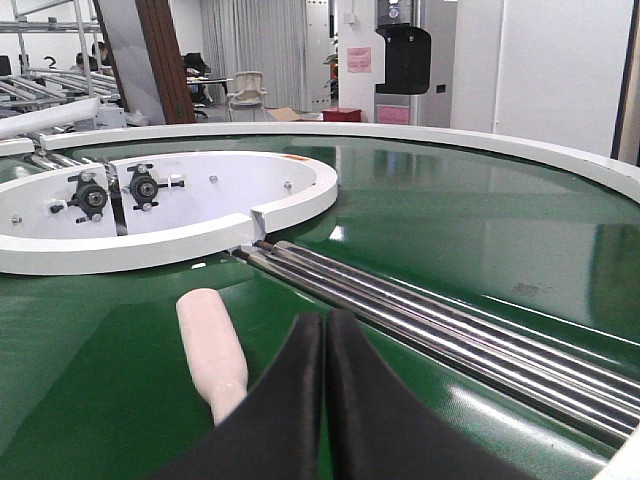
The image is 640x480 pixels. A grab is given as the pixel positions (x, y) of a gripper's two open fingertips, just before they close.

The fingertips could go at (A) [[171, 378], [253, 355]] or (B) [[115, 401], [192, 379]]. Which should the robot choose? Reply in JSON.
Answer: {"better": "A", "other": "finger_hits_object"}

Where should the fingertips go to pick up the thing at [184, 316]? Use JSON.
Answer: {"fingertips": [[173, 381], [254, 361]]}

